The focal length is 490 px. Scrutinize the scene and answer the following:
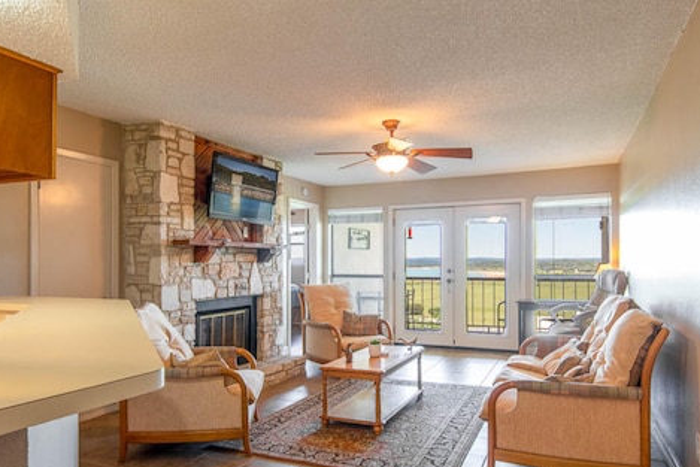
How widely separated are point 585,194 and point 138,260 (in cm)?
523

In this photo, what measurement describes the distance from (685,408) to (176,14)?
10.8 feet

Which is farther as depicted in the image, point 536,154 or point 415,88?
point 536,154

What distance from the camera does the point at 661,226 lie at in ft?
10.5

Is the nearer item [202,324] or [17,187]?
[17,187]

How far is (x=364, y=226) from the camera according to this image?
7570 mm

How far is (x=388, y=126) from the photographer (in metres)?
4.15

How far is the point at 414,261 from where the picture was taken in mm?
7163

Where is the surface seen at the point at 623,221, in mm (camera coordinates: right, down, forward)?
(3080, -126, 5492)

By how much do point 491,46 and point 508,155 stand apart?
116 inches

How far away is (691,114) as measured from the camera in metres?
2.45

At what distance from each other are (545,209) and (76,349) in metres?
6.34

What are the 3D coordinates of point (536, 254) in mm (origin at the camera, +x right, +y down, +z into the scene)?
(2520, 292, 6560)

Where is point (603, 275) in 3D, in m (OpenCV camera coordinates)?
(2.64, 0.44, 5.04)

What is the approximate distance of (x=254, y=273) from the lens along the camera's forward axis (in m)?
5.49

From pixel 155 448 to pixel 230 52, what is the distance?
257 cm

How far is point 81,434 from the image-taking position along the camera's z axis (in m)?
3.44

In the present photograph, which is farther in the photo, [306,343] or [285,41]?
[306,343]

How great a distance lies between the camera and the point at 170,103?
3.83m

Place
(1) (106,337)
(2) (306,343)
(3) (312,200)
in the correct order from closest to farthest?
(1) (106,337) → (2) (306,343) → (3) (312,200)

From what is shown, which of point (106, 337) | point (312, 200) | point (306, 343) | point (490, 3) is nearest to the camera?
point (106, 337)

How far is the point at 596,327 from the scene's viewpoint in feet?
11.5

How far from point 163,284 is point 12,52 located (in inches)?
86.2
